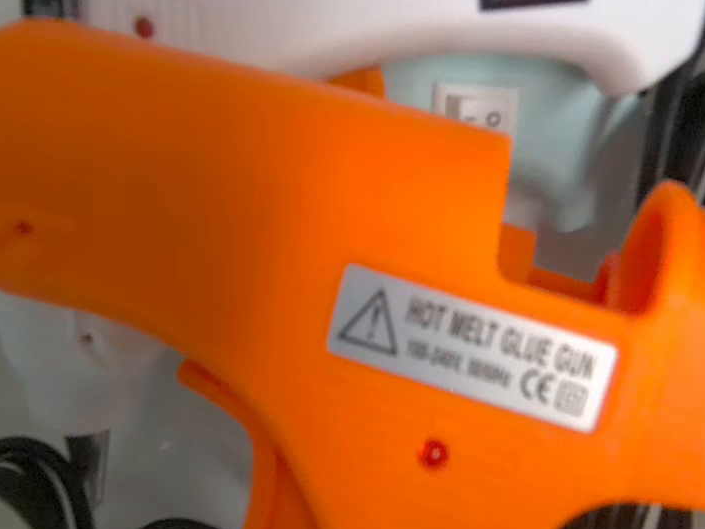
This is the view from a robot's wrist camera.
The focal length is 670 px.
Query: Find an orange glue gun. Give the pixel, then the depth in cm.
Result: 232,211, 7.0 cm
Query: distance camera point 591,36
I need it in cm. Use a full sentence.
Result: Looking through the camera, point 591,36 is about 9.0 cm away.
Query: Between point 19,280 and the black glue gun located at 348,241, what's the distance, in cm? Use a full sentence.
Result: I can't see the black glue gun here.
